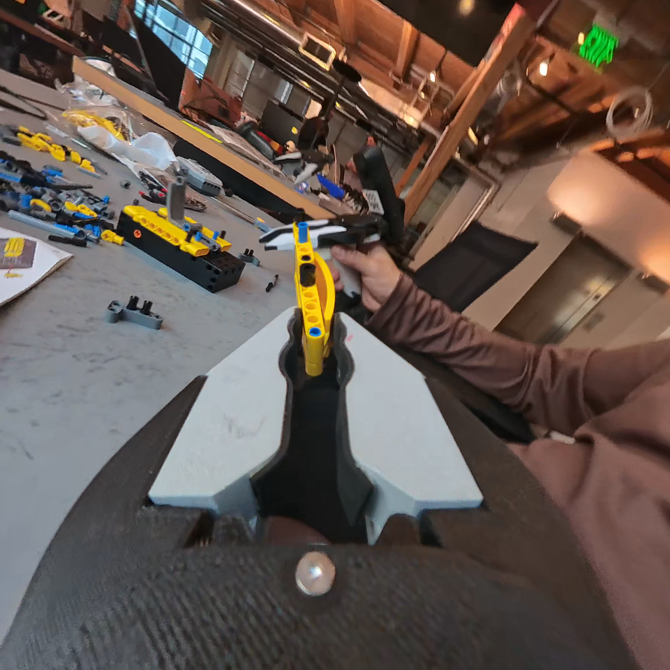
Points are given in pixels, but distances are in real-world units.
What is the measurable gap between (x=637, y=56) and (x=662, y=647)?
16.016ft

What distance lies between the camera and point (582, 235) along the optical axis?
5224mm

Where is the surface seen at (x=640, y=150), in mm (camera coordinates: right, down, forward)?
(3760, -2288, 4346)

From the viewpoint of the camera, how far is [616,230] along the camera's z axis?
15.938ft

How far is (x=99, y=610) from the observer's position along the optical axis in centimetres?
4.3

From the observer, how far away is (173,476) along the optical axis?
65 millimetres

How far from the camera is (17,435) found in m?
0.115

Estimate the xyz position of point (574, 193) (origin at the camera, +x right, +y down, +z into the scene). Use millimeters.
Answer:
(3386, -2005, 4923)

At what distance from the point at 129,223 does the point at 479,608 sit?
1.136 ft

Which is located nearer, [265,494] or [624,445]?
[265,494]

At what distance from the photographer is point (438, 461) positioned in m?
0.072

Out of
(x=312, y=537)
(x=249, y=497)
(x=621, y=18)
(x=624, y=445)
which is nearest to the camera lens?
(x=249, y=497)

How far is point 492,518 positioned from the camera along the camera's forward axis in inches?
2.42

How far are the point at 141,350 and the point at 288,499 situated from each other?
12.0 centimetres

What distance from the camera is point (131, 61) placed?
2.991 meters

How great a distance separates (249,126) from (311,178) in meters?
0.239

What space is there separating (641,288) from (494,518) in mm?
6430

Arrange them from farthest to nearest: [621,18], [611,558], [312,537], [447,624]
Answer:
[621,18] > [611,558] > [312,537] > [447,624]

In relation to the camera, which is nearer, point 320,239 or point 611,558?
point 611,558

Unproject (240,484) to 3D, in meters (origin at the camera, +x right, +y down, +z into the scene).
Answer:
(-0.020, 0.031, 0.064)

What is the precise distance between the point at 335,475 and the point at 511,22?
4803 millimetres

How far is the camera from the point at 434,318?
47.0 cm

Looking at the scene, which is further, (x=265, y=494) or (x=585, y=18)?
(x=585, y=18)
